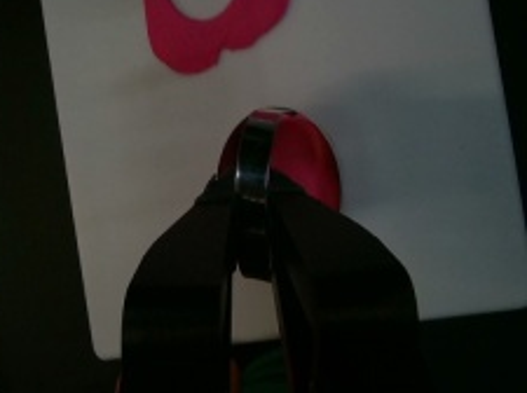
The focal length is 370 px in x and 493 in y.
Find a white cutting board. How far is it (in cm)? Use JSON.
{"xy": [385, 40], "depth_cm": 20.1}
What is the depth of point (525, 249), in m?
0.18
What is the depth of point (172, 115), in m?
0.24
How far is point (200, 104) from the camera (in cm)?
23.3
